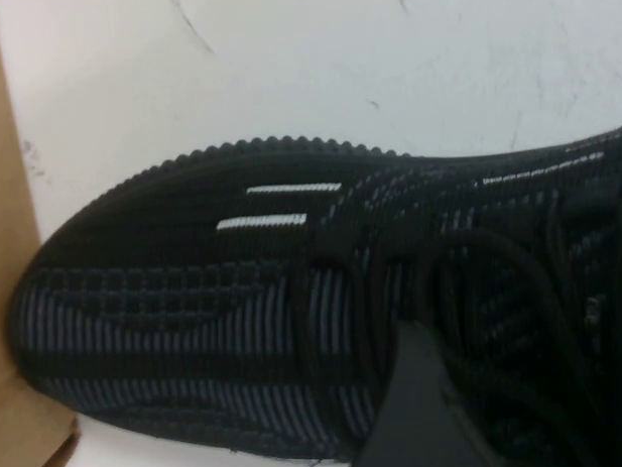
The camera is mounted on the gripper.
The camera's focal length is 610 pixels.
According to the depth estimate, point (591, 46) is 19 cm from the camera.
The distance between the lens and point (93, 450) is 22 cm.
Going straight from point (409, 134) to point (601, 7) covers 7 cm.
